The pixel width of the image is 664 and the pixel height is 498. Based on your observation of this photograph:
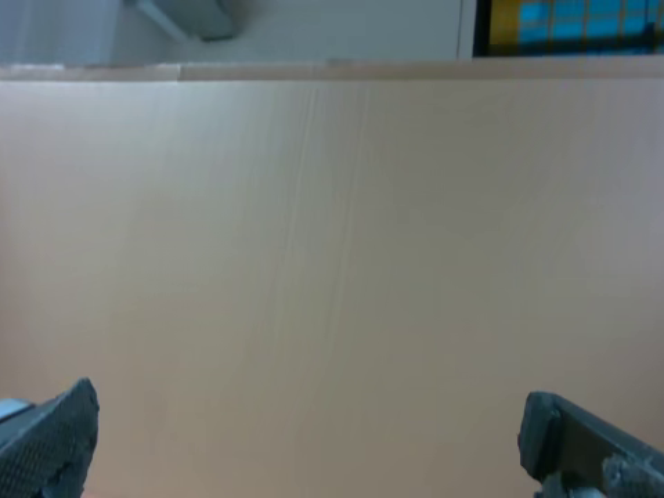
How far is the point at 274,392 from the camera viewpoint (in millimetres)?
698

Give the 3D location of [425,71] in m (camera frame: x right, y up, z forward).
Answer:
(0.146, 0.278, 0.704)

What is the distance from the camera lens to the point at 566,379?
1.967 feet

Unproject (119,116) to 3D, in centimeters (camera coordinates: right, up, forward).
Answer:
(-40.8, 25.4, 84.4)

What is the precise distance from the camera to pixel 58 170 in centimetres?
86.7

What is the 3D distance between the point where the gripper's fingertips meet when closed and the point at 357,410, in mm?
604

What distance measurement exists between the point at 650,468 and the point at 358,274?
62.4 cm

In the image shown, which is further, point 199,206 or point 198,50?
point 198,50

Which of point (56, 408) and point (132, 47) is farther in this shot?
point (132, 47)

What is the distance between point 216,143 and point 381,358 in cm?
45.9

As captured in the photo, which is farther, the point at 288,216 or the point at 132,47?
the point at 132,47

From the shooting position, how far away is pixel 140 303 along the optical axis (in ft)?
2.566

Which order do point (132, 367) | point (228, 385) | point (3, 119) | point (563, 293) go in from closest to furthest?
point (563, 293)
point (228, 385)
point (132, 367)
point (3, 119)

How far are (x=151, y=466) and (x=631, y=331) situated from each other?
0.748 metres

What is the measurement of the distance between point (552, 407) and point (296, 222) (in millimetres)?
649

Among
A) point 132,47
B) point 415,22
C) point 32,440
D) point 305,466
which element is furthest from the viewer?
point 132,47

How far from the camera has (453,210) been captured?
665mm

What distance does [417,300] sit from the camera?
2.173ft

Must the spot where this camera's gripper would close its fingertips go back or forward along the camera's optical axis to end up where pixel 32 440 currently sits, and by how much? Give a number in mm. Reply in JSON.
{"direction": "back", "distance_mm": 23}

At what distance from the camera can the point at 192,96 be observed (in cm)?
80.6

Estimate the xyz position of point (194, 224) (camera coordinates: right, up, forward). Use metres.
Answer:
(-0.240, 0.042, 0.775)

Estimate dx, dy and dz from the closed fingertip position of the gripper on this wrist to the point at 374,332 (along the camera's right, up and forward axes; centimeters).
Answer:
(6.6, -9.0, 57.8)

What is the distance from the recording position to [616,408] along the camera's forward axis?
0.580 m

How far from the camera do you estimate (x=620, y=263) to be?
0.601m

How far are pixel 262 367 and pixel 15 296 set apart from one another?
53.8cm

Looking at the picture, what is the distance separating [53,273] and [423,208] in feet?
2.297

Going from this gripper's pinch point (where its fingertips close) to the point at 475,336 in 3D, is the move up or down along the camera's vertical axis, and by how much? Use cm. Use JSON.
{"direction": "down", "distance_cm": 8.9}
